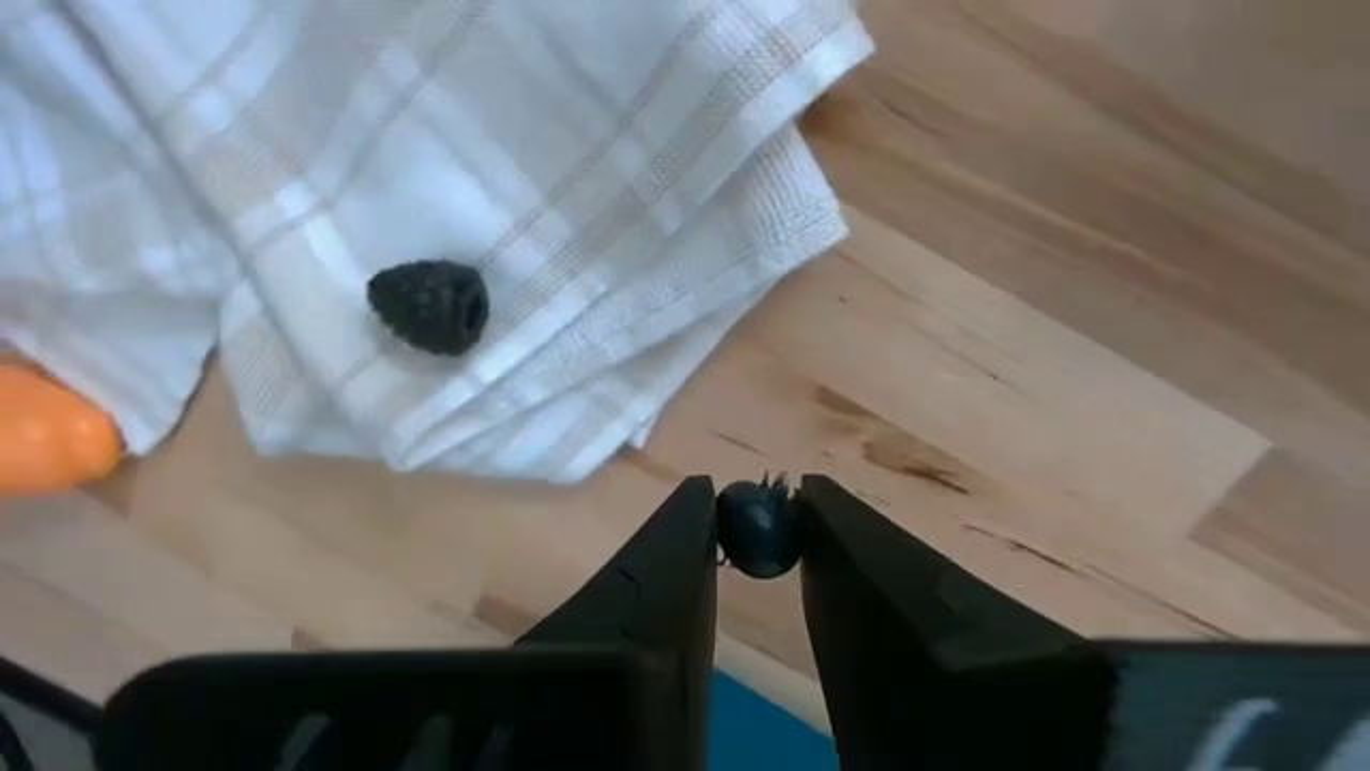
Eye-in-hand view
Is the dark berry more than 10 millimeters in width? (yes/no)

yes

Tell me how far into the scene the dark berry sits, measured from the camera. (Unit: mm) Roughly is fine.

around 156 millimeters

